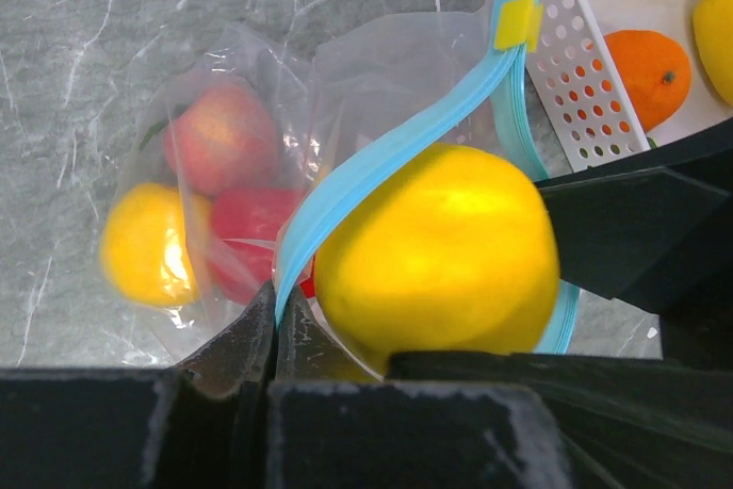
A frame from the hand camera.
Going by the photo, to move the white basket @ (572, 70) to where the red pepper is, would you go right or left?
left
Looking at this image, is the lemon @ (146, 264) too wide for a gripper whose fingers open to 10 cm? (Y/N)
N
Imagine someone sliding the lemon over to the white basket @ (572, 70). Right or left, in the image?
right
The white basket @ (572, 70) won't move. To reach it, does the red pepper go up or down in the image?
up
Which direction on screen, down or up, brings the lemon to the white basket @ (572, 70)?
up
